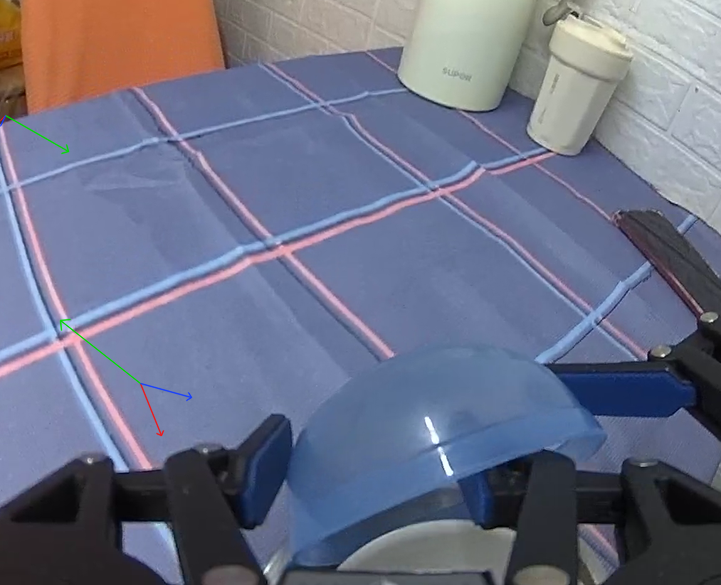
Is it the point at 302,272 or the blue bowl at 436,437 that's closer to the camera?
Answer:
the blue bowl at 436,437
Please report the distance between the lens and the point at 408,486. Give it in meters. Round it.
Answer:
0.10 metres
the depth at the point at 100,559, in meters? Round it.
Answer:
0.06 metres
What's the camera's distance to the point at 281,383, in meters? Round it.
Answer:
0.27 metres
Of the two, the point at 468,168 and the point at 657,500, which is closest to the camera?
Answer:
the point at 657,500
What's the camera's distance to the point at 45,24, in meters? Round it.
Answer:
0.67 metres
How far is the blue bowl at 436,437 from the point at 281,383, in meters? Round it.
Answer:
0.17 metres
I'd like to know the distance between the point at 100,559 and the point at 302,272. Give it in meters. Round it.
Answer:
0.27 metres
